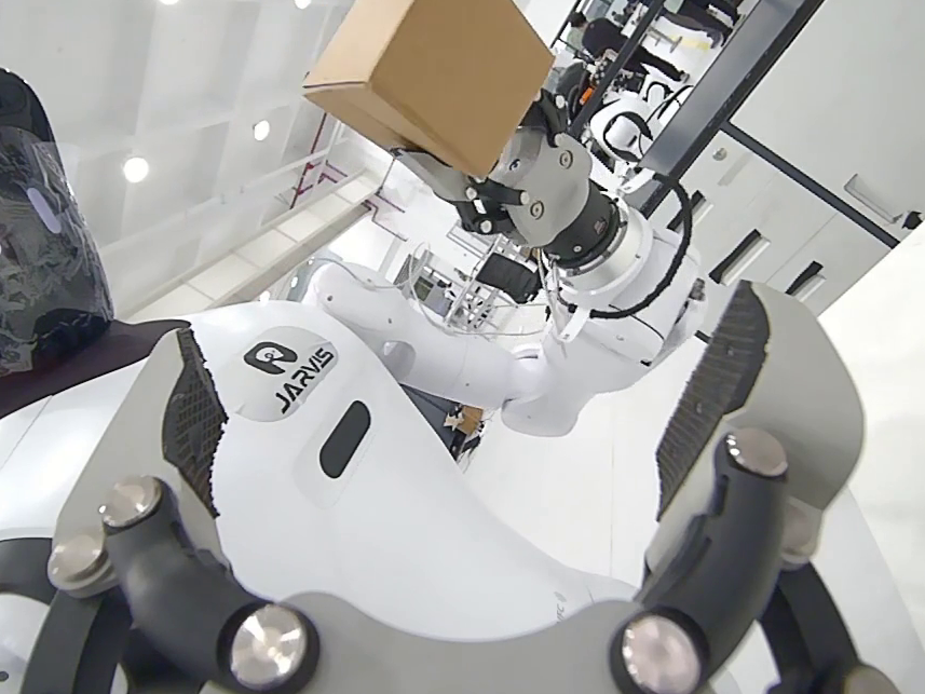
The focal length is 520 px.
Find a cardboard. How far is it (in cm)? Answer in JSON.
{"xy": [432, 62], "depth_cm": 23.7}
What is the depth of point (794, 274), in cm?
104.6
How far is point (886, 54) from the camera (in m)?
0.831
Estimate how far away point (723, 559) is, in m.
0.066
